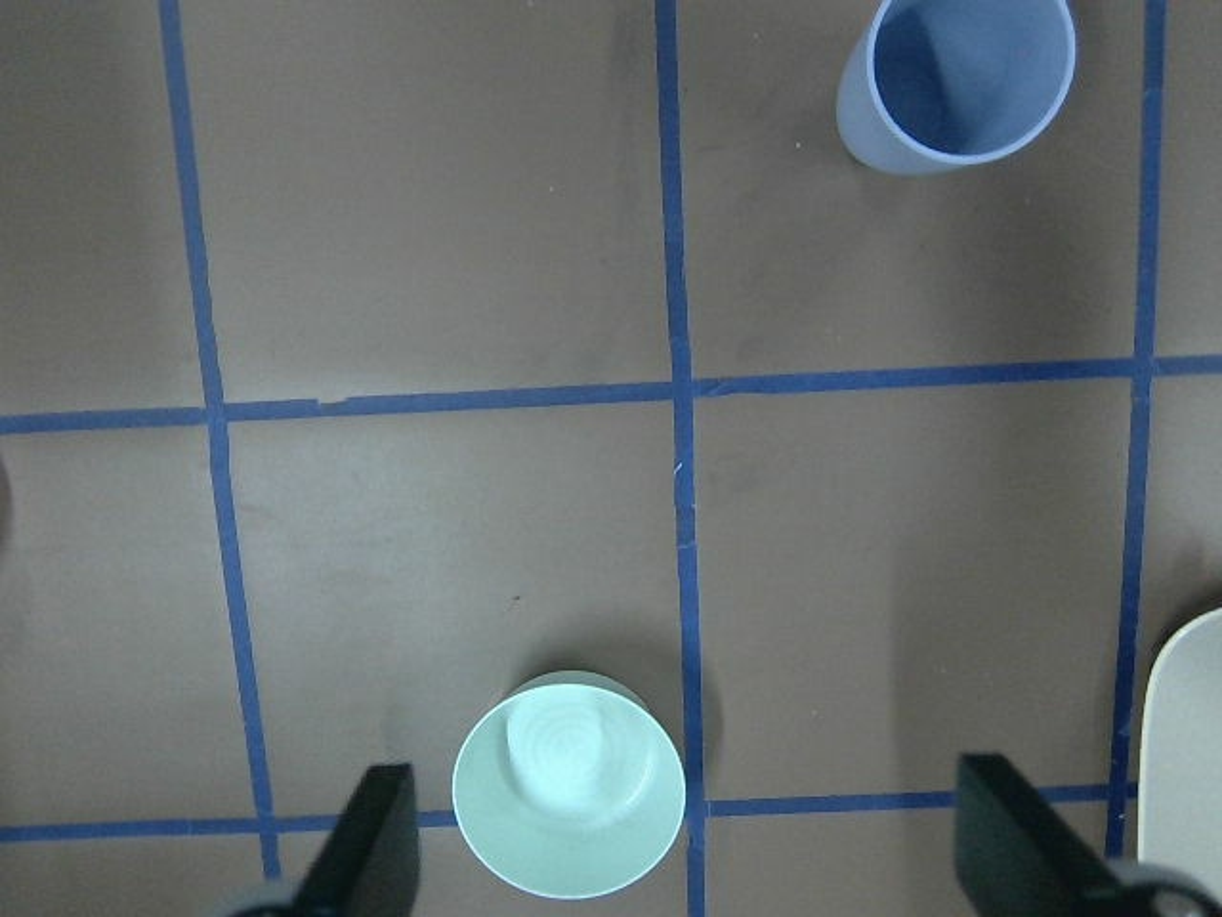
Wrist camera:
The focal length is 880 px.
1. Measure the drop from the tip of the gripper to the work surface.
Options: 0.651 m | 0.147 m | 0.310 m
0.310 m
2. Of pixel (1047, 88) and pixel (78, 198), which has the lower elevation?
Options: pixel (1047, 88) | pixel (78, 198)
pixel (78, 198)
